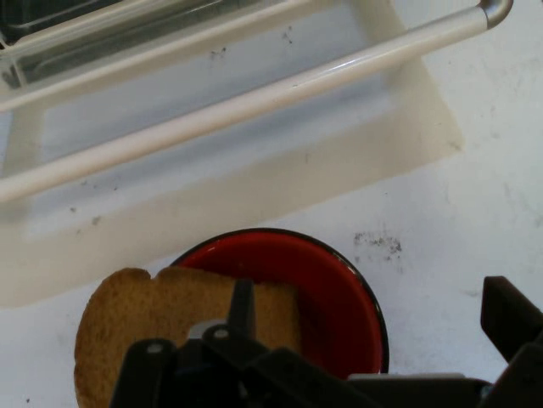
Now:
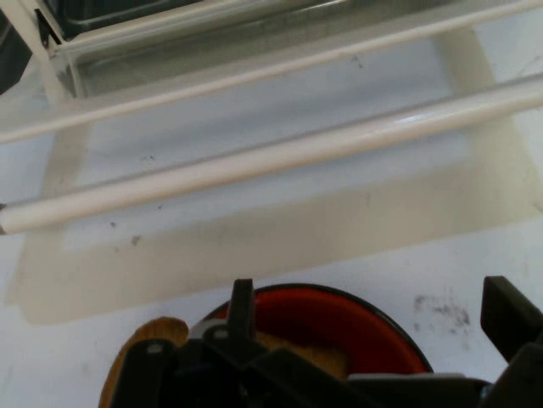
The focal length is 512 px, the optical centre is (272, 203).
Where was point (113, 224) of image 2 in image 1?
[73, 210]
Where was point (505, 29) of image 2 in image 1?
out of view
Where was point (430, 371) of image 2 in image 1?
[364, 285]
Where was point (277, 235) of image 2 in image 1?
[228, 198]
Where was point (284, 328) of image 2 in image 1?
[238, 271]
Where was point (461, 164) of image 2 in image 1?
[386, 117]
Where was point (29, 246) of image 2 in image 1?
out of view
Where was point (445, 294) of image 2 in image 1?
[379, 229]
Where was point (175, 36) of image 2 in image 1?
[114, 30]
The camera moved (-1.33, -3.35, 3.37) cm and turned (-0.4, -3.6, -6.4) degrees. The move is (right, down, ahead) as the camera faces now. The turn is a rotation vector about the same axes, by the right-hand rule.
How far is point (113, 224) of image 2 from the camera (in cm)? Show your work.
In image 1: (73, 210)
Lens distortion: small
Corrected for the turn = (73, 210) rotated by (0.4, 3.6, 6.4) degrees = (110, 186)
Shift in y = 186 − 224 = -38 px
Pixels from centre = 186 − 203 = -17 px
Depth = (focal length × move down − pixels from centre × move ahead) / shift = (512 × (-3.35) − (-17) × 3.37) / (-38) = (-1715.2 − (-57.29)) / (-38) = -1657.91 / (-38) = 43.6 cm
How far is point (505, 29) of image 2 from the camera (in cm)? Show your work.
In image 1: out of view, so can't triangulate
Depth by eye ≈ 46.3 cm
